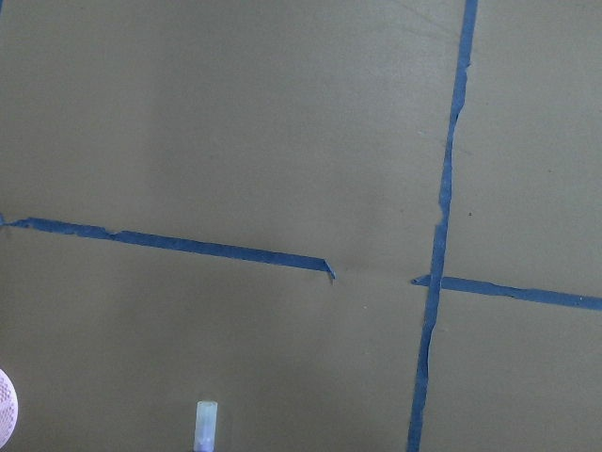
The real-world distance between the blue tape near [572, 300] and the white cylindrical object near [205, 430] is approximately 30.9 centimeters.
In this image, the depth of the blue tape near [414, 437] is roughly 34.2 centimeters.
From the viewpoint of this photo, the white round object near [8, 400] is 33.9 centimeters away.
